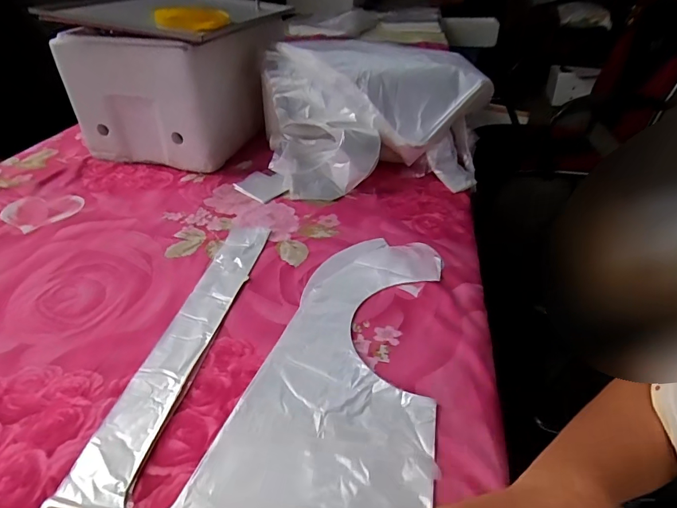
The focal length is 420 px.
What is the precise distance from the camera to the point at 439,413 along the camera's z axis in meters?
0.423

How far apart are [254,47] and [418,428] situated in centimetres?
75.0

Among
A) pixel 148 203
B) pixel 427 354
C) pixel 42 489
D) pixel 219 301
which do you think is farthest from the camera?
pixel 148 203

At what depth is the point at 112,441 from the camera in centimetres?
39.1

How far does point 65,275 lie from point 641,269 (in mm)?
1747

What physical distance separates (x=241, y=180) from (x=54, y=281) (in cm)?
35.1

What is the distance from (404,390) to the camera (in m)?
0.436

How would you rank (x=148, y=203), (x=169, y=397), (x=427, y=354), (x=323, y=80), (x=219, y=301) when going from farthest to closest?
(x=323, y=80) > (x=148, y=203) > (x=219, y=301) > (x=427, y=354) > (x=169, y=397)

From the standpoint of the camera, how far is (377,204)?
0.745 m

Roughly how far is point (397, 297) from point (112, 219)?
0.477m

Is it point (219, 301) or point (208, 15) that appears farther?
point (208, 15)

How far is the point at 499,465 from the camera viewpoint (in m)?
0.385

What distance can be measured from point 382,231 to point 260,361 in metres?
0.296

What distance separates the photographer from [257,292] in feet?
1.844

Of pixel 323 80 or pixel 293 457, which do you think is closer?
pixel 293 457

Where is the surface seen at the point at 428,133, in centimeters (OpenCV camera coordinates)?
(16.7, -22.3, 78.6)

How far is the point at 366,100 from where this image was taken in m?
0.785

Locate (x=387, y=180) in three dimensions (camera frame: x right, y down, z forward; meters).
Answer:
(0.094, -0.141, 0.812)

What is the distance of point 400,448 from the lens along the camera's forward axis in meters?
0.389

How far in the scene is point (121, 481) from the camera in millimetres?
363

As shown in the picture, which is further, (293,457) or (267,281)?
(267,281)

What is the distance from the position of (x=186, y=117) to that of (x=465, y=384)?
638 mm

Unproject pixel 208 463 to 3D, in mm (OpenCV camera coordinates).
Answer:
(-115, 185, 375)
